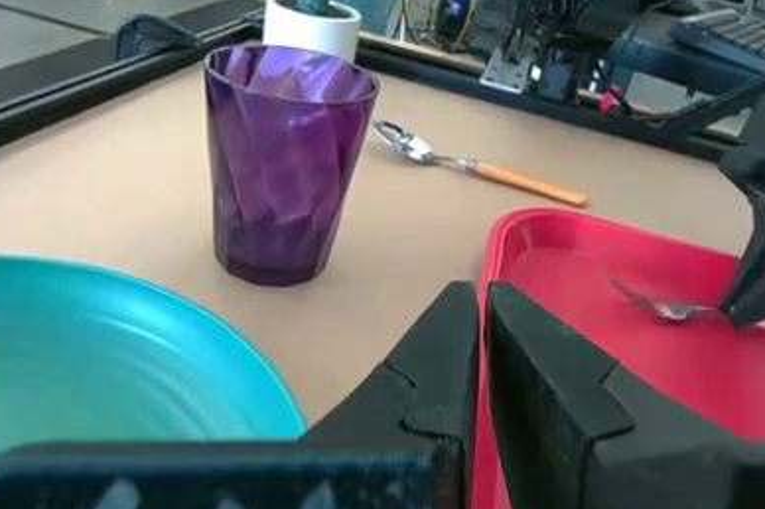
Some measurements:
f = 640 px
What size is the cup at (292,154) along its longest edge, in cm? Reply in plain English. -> At its longest, the cup at (292,154) measures roughly 13.5 cm.
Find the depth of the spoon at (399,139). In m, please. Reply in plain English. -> Looking through the camera, the spoon at (399,139) is about 0.573 m away.
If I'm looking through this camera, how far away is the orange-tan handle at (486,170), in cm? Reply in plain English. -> Relative to the camera, the orange-tan handle at (486,170) sits at a depth of 55.9 cm.
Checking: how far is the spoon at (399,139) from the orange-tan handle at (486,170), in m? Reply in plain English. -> Going straight from the spoon at (399,139) to the orange-tan handle at (486,170) covers 0.083 m.
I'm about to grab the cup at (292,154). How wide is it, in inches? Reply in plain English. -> The cup at (292,154) has a width of 3.0 in.
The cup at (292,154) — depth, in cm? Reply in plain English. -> In camera coordinates, the cup at (292,154) has a depth of 33.0 cm.
